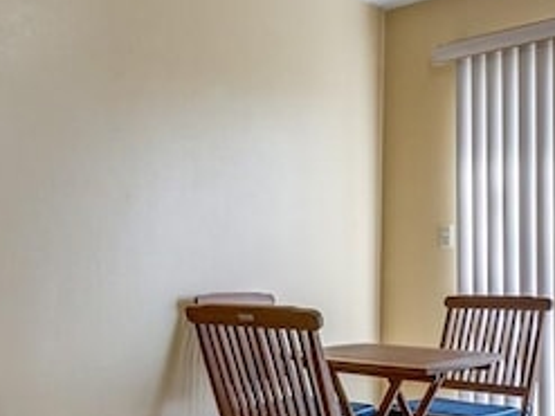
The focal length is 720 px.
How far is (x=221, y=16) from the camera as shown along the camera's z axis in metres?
3.25

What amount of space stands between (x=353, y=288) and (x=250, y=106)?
3.93 feet

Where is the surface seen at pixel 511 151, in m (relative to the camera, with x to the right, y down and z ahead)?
(1.15, -0.27, 3.63)

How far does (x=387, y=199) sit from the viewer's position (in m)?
4.17

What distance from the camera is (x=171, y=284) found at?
2.93m

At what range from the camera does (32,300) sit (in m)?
2.44

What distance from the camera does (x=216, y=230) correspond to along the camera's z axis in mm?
3142

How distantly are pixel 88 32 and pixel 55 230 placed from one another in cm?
75

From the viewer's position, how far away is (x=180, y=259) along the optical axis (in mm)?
2973

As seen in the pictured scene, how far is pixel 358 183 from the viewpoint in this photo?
4015mm

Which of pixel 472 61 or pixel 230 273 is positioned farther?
pixel 472 61

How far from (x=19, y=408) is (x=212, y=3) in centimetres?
187

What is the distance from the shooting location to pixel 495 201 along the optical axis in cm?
367

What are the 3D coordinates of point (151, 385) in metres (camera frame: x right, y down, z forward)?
(-0.51, 0.71, 2.82)

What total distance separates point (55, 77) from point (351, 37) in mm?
1933

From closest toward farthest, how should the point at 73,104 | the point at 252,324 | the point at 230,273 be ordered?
the point at 252,324
the point at 73,104
the point at 230,273

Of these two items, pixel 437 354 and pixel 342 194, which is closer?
pixel 437 354

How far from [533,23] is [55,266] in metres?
2.53

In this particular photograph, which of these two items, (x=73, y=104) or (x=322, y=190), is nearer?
(x=73, y=104)

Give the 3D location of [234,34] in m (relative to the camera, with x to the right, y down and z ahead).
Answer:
(-0.20, -0.77, 3.31)

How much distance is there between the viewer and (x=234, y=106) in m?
3.28

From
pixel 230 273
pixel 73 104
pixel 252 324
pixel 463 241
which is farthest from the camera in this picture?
pixel 463 241

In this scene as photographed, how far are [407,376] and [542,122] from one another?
1.78 meters
